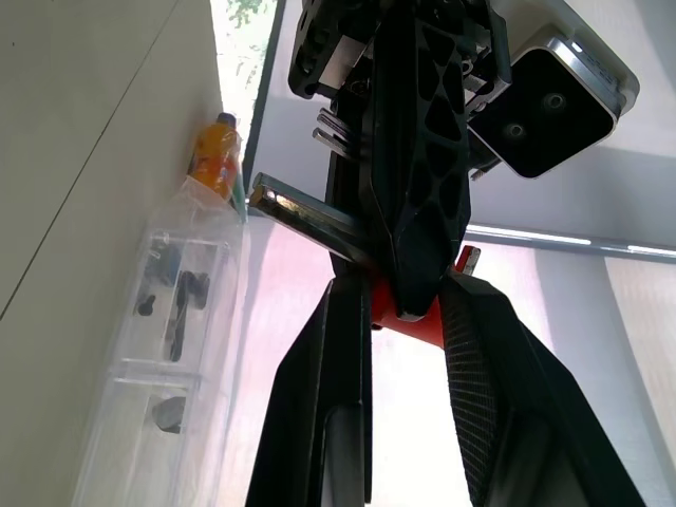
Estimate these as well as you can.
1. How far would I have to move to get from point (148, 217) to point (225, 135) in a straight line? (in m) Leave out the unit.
0.165
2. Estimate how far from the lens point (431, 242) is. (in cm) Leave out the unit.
9.1
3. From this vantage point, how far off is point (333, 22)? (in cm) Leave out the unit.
11.0
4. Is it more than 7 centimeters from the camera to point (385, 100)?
yes
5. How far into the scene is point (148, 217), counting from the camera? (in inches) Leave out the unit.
17.1
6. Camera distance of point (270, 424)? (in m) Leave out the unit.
0.062
